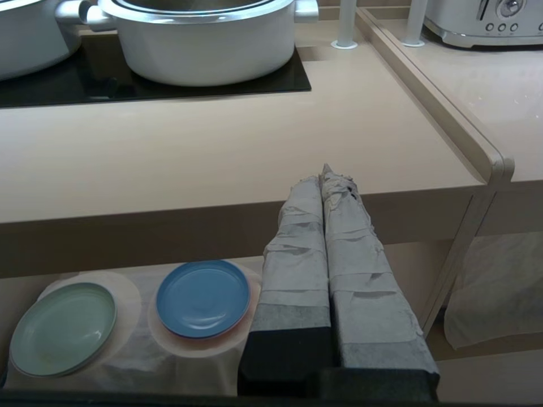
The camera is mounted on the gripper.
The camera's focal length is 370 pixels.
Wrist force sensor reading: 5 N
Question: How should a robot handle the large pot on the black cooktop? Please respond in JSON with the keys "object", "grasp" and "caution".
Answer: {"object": "large pot", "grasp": "hold it by its side handles and keep it level", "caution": "treat it as potentially hot and avoid spilling any contents"}

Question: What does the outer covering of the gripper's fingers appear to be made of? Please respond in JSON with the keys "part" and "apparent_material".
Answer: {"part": "outer covering of the gripper fingers", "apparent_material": "grey tape"}

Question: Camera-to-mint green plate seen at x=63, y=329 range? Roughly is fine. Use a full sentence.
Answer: The scene depth at the mint green plate seen at x=63, y=329 is 74cm.

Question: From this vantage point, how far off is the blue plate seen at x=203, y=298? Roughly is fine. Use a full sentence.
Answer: The z-distance from the camera to the blue plate seen at x=203, y=298 is 77cm.

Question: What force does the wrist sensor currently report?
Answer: 5 N

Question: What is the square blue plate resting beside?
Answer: The blue plate is round rather than square, and it rests beside a pale green plate.

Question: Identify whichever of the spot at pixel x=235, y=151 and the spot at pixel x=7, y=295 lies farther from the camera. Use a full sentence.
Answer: Depth comparison of the spot at pixel x=235, y=151 and the spot at pixel x=7, y=295: the farther is the spot at pixel x=7, y=295.

